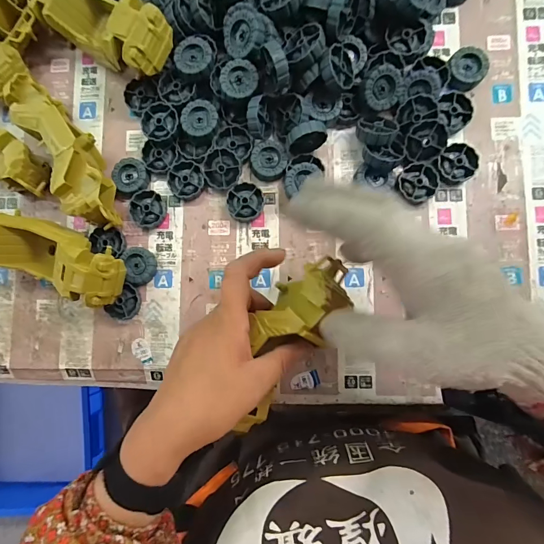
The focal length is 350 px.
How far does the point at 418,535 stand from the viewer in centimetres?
20.9

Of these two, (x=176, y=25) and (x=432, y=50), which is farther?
(x=432, y=50)

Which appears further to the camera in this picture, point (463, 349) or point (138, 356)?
point (138, 356)

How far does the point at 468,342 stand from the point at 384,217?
83 mm

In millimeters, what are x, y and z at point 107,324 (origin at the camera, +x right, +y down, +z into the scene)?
(-180, 58, 354)

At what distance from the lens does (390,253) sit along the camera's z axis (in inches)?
8.41

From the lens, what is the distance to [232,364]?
0.791 feet

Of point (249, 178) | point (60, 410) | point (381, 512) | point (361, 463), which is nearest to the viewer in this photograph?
point (381, 512)

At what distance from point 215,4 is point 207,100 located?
94mm

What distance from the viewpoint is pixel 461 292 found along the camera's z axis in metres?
0.209

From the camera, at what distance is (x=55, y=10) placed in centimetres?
35.6

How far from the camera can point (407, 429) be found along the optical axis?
388 mm

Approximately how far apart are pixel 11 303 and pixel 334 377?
0.363 metres

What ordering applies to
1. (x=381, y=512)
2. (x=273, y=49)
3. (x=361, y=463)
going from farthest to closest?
(x=273, y=49) → (x=361, y=463) → (x=381, y=512)

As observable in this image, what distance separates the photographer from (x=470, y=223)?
386 millimetres

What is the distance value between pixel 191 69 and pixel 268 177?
0.129m

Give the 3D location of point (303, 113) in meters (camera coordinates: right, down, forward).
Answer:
(0.027, -0.152, 0.358)

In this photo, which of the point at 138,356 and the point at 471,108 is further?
the point at 471,108

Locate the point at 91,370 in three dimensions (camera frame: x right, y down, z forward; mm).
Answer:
(-197, 107, 349)

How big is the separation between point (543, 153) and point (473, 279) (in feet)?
0.885

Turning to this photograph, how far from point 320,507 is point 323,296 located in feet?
0.517

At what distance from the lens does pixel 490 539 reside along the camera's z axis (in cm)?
19.7

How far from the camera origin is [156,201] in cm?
36.4
